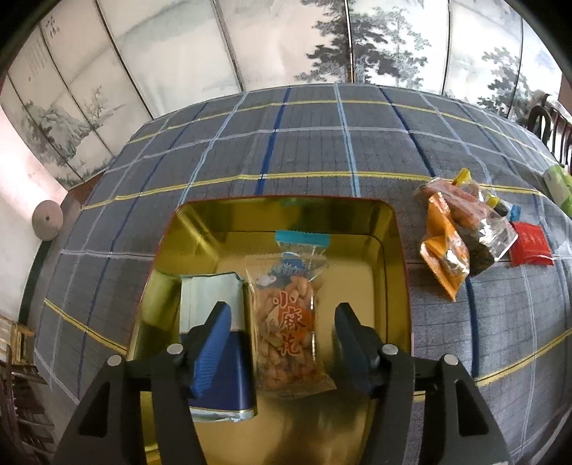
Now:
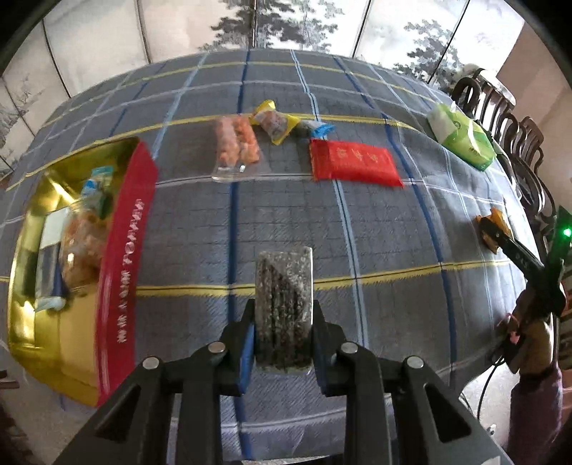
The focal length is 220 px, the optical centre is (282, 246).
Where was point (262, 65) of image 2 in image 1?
[409, 110]
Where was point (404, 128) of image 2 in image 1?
[542, 197]
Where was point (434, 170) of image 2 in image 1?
[560, 239]
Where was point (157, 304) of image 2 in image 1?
hidden
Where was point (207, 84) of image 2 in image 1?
[371, 127]
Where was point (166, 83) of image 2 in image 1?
[313, 115]
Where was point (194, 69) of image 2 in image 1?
[337, 103]
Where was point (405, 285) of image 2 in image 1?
[552, 353]
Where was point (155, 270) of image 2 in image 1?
hidden
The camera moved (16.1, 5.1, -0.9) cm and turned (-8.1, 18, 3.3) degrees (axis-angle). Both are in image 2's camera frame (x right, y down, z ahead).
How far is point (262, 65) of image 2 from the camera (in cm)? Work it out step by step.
Same point in image 1: (409, 110)
Lens distortion: too large to triangulate
Estimated depth ≈ 32.3 cm
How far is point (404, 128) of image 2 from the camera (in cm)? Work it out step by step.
Same point in image 1: (542, 197)
Lens distortion: too large to triangulate
Estimated depth ≈ 25.7 cm
